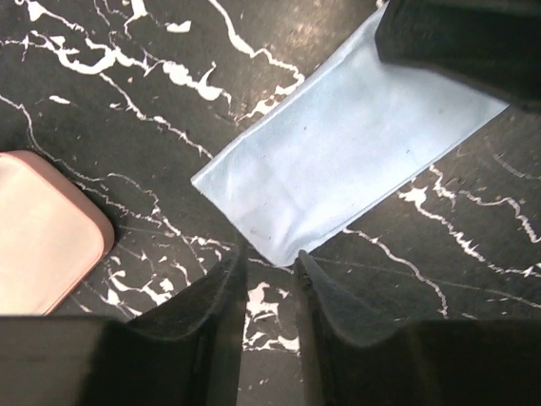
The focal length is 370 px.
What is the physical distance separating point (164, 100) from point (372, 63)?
3.75 inches

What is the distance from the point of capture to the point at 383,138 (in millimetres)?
170

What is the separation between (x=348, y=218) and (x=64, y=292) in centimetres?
15.1

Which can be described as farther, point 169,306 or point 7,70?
point 7,70

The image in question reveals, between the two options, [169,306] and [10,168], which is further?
[10,168]

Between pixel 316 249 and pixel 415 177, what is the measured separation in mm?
59

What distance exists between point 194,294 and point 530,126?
160 millimetres

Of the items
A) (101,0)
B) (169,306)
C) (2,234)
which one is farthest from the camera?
(2,234)

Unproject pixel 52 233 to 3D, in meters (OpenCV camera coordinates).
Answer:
(-0.108, 0.015, 0.183)

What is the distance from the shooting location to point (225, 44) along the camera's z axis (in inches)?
6.51

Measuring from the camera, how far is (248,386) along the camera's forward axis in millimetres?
217

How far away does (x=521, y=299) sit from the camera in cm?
18.5

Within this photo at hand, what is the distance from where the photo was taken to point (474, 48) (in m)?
0.101

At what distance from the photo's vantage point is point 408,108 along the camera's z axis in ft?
0.541

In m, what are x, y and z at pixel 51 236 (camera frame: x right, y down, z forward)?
(-0.109, 0.017, 0.184)

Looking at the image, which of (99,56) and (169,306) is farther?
(99,56)

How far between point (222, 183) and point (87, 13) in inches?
3.82

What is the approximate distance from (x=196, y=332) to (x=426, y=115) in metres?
0.142

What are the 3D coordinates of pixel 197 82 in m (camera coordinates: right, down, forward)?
(-0.034, -0.055, 0.171)

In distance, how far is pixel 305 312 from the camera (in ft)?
0.327

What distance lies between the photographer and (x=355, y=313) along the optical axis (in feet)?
0.269

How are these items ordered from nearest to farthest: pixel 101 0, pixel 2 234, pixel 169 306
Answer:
1. pixel 169 306
2. pixel 101 0
3. pixel 2 234

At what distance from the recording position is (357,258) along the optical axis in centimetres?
18.7
